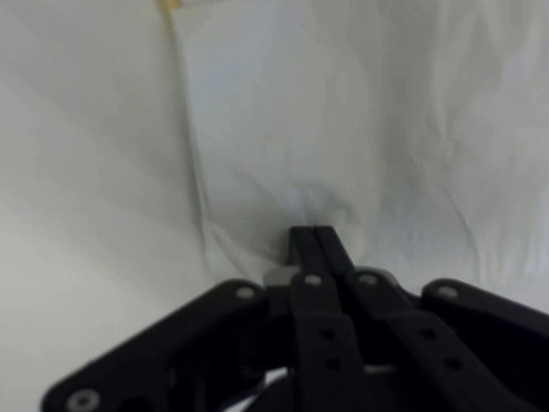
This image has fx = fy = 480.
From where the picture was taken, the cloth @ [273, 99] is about 165 mm away.
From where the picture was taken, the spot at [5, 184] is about 150 mm away.
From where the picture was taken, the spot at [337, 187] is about 177 mm away.
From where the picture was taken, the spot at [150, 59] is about 154 mm away.
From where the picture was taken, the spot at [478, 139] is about 182 mm away.
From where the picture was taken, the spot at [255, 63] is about 161 mm away.
